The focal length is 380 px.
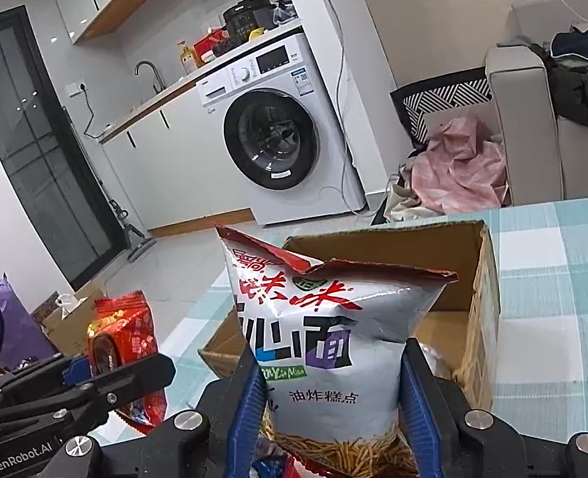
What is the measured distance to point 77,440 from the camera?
0.07 m

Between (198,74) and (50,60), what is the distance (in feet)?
5.13

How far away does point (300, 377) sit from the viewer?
0.11 m

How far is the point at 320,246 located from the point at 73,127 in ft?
9.36

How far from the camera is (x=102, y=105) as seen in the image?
2.62 metres

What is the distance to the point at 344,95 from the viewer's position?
1617mm

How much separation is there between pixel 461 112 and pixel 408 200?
59.2cm

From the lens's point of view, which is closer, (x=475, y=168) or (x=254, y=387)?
(x=254, y=387)

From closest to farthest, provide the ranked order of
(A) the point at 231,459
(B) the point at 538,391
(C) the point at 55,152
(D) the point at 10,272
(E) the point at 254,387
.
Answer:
(A) the point at 231,459 → (E) the point at 254,387 → (B) the point at 538,391 → (D) the point at 10,272 → (C) the point at 55,152

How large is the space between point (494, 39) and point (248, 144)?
1.41 metres

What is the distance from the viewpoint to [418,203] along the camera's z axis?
1.76 m

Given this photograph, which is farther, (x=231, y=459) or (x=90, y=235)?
(x=90, y=235)

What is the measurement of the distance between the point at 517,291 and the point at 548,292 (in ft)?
0.12

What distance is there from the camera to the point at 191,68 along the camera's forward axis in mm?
2275

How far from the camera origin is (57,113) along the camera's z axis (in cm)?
240.9

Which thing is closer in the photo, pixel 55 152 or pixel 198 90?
pixel 198 90

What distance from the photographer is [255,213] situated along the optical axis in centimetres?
224.7

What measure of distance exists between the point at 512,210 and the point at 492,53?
49.49 inches

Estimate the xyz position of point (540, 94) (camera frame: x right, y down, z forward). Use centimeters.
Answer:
(79.0, -49.1, 98.2)

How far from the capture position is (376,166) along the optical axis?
1753 mm

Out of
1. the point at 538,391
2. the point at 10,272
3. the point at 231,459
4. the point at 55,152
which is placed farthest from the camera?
the point at 55,152

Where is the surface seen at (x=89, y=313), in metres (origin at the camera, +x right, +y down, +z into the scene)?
(-0.912, 0.315, 1.478)

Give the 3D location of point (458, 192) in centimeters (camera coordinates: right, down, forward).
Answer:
(77.1, -22.5, 165.5)
